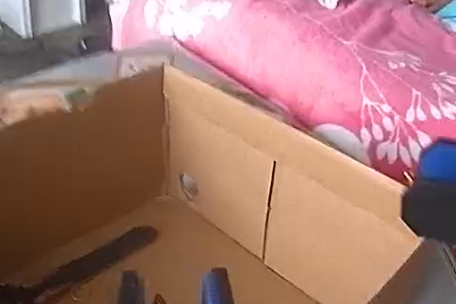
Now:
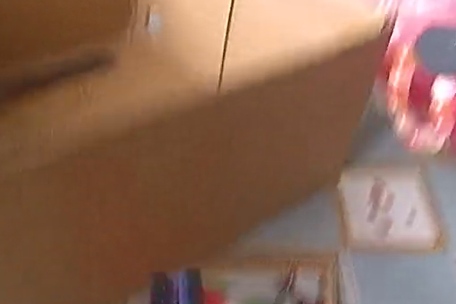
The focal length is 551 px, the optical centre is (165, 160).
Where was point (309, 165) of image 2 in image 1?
out of view
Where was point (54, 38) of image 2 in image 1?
[92, 214]
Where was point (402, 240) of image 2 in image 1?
out of view
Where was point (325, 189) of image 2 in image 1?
out of view
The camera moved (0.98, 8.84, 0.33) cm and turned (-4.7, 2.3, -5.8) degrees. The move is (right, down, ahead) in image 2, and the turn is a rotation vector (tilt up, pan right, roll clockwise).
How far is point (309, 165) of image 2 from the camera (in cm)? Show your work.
Match in image 1: out of view, so can't triangulate
Depth ≈ 28.0 cm
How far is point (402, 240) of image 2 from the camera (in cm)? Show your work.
Match in image 1: out of view, so can't triangulate
Depth ≈ 28.5 cm
